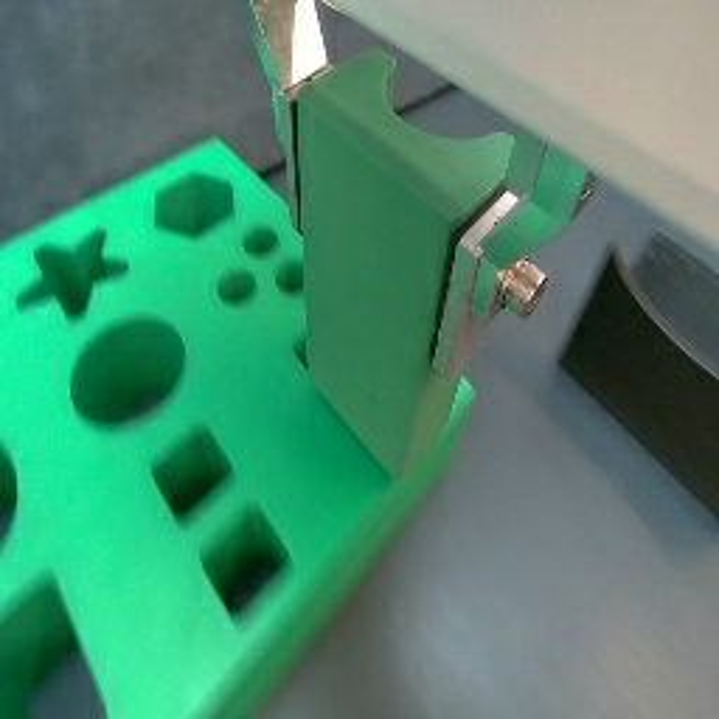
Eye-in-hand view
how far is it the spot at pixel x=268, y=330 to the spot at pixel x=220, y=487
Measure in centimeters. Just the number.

6.4

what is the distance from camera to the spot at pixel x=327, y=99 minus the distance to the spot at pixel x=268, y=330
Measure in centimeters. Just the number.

-10.2

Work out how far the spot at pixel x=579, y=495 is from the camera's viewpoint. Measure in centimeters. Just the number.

24.6

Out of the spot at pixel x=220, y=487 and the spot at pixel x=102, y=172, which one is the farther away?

spot at pixel x=102, y=172

